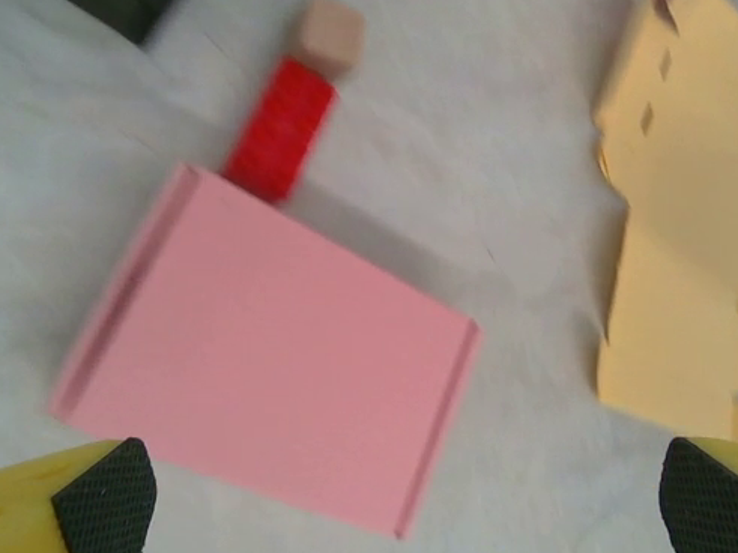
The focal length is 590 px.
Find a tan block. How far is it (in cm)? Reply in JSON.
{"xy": [331, 30], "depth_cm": 28.1}
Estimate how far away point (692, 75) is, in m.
0.45
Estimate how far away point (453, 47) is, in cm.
35.7
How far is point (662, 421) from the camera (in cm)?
40.5
